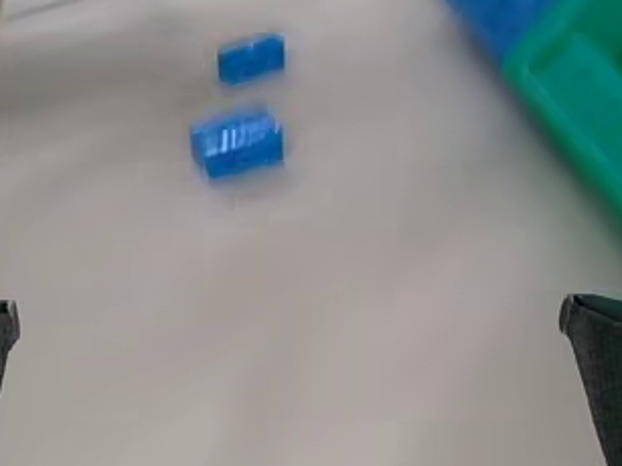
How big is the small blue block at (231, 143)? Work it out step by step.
Physical span ≈ 3.4 cm
Opposite edges: (193, 154), (281, 131)
Apparent span = √((281 - 193)² + (154 - 131)²) = 91 px
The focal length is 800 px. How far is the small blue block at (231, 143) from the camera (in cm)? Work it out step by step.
Depth = focal length · physical span / apparent span = 800 · 3.4 / 91 = 29.9 cm
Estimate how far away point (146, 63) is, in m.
0.38
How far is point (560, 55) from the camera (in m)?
0.28
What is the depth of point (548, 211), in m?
0.27
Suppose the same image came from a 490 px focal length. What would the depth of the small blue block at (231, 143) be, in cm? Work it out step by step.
Depth = focal length · physical span / apparent span = 490 · 3.4 / 91 = 18.3 cm
